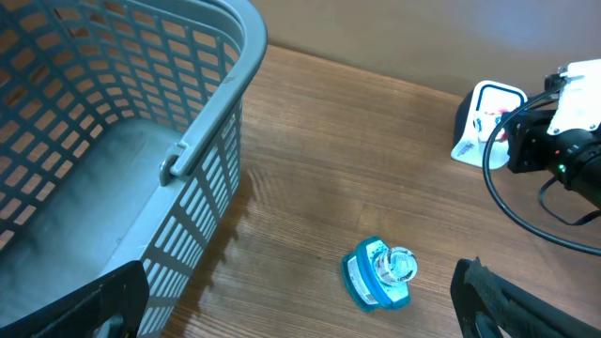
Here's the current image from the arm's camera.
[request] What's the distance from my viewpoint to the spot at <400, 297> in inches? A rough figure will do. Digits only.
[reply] 12
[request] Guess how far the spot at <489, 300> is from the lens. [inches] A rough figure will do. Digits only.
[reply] 3
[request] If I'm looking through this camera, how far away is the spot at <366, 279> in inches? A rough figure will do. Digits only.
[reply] 13
